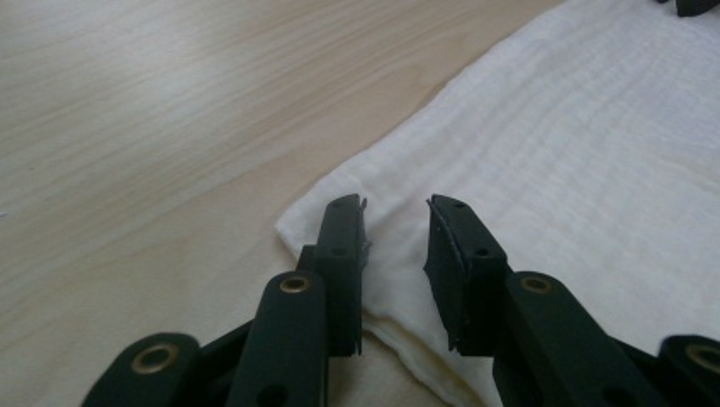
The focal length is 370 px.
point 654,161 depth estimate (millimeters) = 147
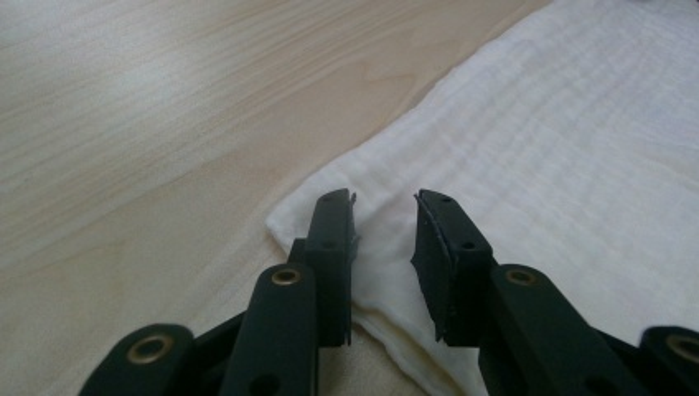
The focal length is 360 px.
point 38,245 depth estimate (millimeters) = 105
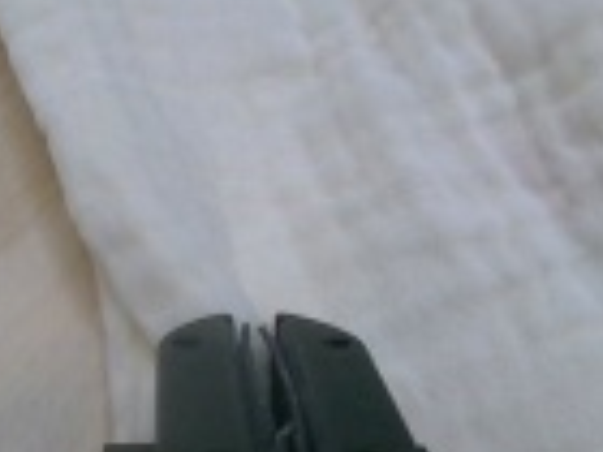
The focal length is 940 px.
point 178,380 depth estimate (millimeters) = 87
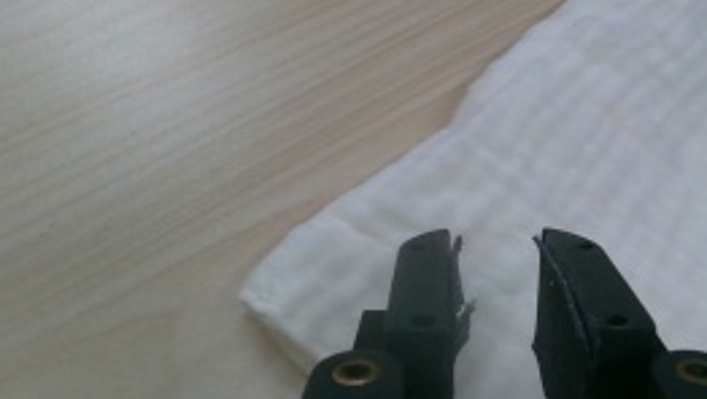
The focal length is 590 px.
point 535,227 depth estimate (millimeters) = 153
